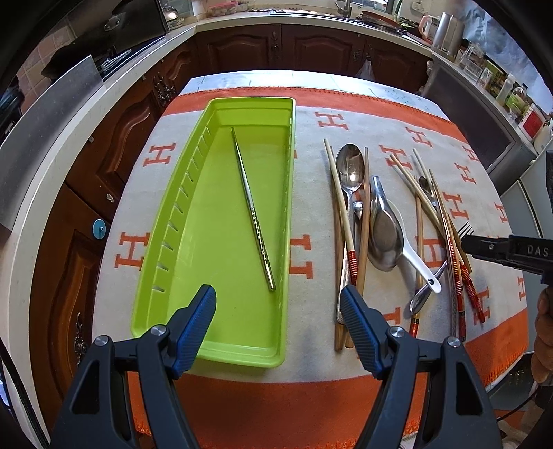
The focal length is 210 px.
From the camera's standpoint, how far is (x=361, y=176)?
8.97 inches

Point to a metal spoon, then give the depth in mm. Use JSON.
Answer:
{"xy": [351, 166], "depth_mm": 229}

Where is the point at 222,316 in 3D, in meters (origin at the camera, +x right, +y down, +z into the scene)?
(-0.047, 0.072, 0.176)

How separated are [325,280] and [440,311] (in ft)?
0.476

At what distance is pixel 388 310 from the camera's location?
177mm

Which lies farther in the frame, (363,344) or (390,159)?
(390,159)

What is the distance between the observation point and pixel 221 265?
0.639ft

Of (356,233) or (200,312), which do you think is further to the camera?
(356,233)

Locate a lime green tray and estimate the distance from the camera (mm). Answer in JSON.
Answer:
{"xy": [180, 249], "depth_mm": 200}

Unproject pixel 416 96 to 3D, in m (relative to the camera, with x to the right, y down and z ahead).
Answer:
(0.385, -0.376, 0.390)

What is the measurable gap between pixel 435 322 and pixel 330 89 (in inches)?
17.26

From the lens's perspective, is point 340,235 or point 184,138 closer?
point 340,235

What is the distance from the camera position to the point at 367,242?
19.0 centimetres

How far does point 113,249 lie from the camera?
0.661ft

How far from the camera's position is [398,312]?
0.176 metres

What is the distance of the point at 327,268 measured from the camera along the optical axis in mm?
196

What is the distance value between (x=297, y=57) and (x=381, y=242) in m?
0.912

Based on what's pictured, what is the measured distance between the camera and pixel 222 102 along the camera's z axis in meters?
0.248

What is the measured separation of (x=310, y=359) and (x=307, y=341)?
17 mm

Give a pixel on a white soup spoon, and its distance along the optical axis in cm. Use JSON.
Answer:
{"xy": [411, 252], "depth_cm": 18.6}
